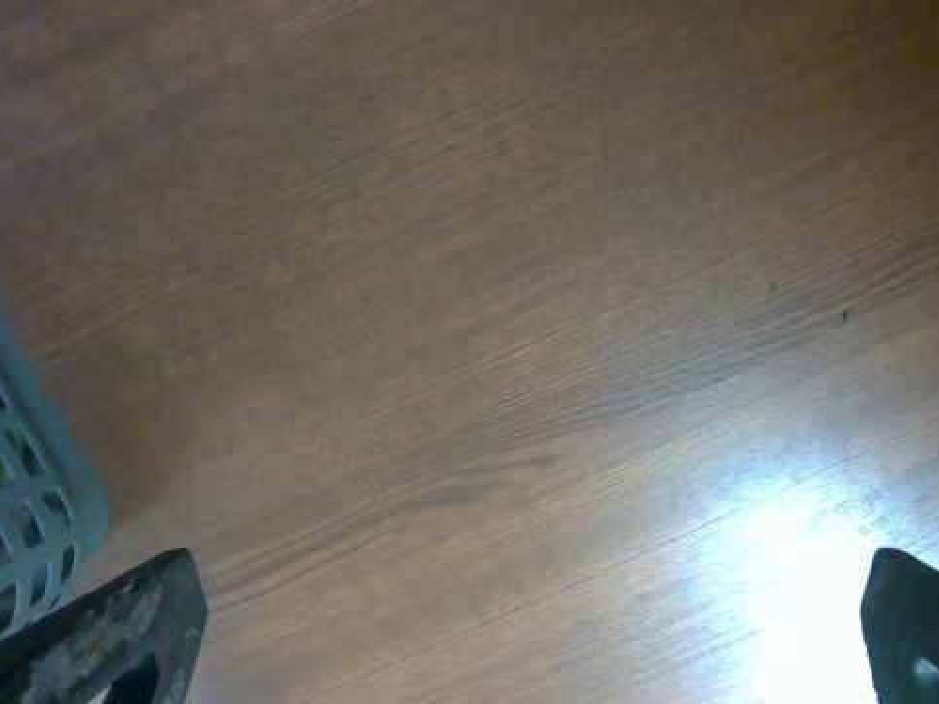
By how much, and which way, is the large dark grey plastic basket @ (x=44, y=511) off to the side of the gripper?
left by 0.241 meters

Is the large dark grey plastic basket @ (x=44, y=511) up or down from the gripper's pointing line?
down

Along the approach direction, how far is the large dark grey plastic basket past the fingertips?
0.170 meters

